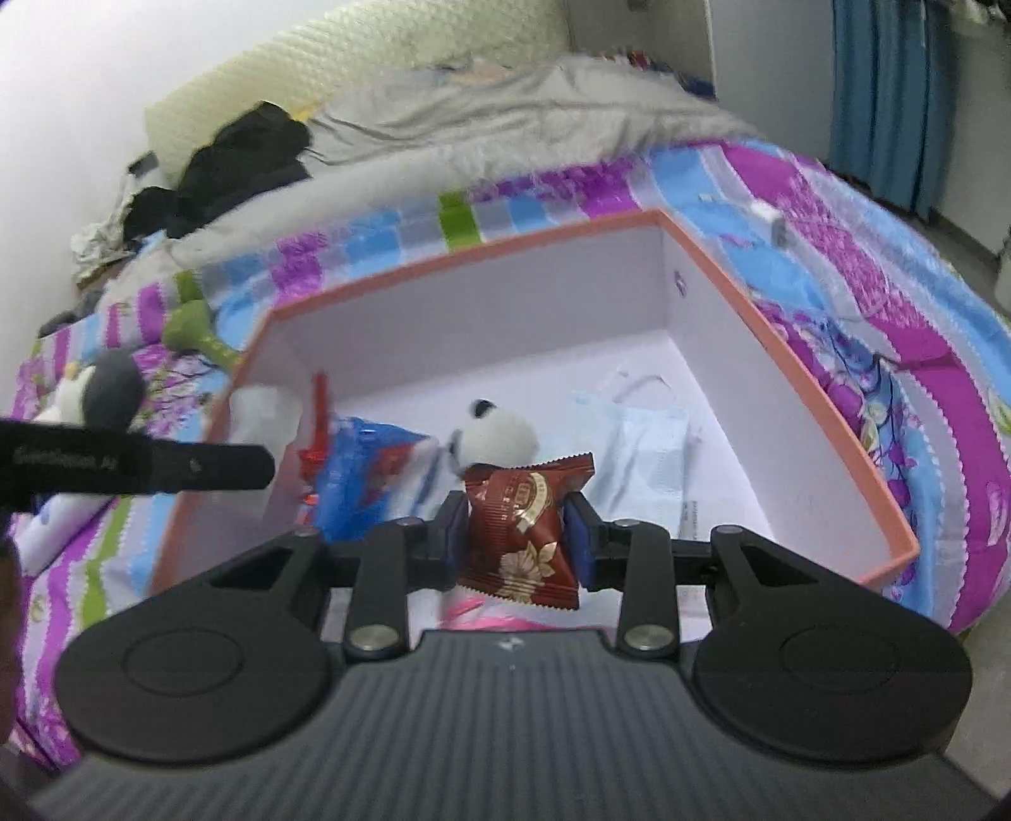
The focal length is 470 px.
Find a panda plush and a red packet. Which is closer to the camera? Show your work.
Panda plush: at (496, 437), depth ≈ 28.1 cm
Red packet: at (517, 557), depth ≈ 12.1 cm
Compare the depths: 12.1 < 28.1
Closer: red packet
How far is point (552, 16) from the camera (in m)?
1.459
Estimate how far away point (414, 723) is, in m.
0.041
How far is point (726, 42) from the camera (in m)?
1.273
